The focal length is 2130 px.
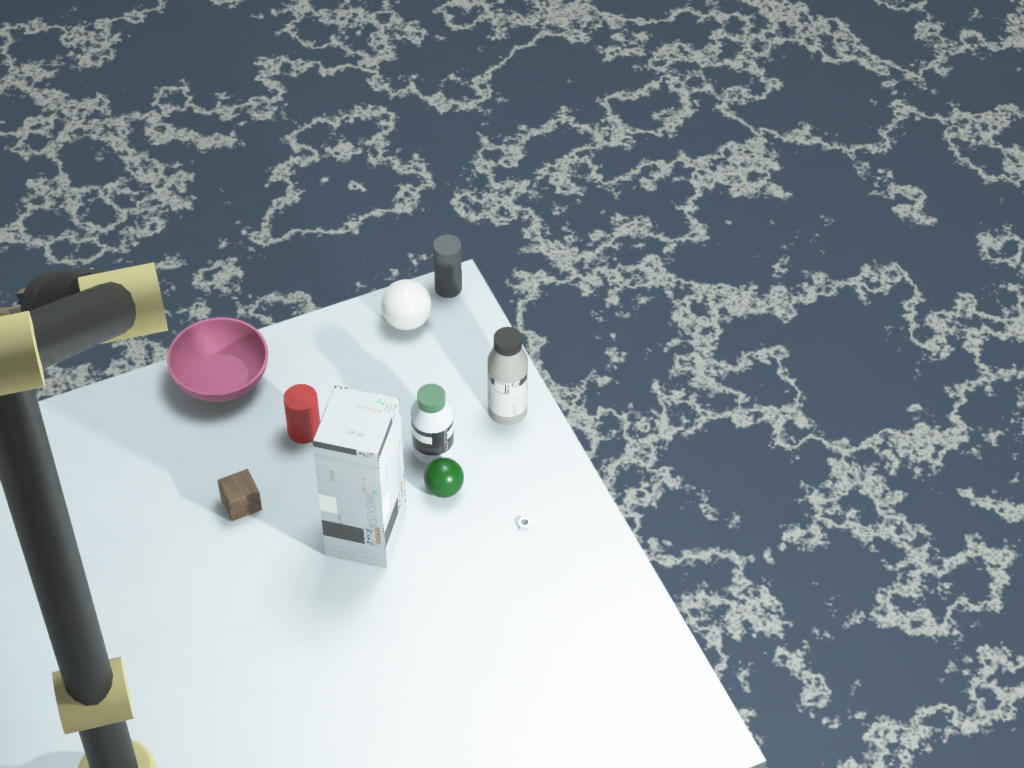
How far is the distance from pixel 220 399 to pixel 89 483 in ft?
0.543

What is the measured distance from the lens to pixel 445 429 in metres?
2.242

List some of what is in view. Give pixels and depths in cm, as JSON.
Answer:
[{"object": "box", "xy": [360, 476], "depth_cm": 207.8}]

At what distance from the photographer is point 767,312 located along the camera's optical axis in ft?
11.558

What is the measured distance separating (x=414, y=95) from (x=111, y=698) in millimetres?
2132

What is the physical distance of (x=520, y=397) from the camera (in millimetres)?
2283

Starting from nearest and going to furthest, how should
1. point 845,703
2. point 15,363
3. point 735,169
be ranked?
1. point 15,363
2. point 845,703
3. point 735,169

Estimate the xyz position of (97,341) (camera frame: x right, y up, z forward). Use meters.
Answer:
(-0.321, 0.033, 1.646)

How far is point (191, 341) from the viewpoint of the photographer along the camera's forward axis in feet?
7.740

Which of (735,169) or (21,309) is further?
(735,169)

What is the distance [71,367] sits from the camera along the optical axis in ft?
11.303

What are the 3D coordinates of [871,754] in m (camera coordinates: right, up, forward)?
(0.509, -0.524, 3.006)

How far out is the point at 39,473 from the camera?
161.7 centimetres

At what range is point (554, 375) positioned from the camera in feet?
11.277

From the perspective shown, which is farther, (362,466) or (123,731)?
(362,466)

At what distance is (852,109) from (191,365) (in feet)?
5.981

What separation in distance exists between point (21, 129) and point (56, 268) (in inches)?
13.74

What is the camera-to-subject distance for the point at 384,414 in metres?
2.073
